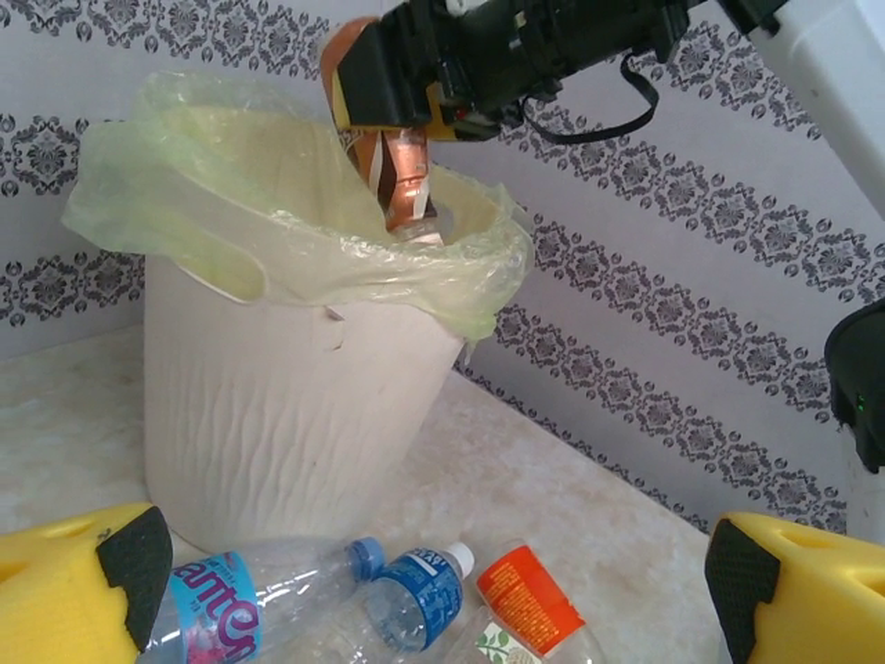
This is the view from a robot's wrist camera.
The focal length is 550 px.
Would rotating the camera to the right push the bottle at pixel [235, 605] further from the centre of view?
Yes.

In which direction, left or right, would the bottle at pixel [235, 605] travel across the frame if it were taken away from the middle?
Left.

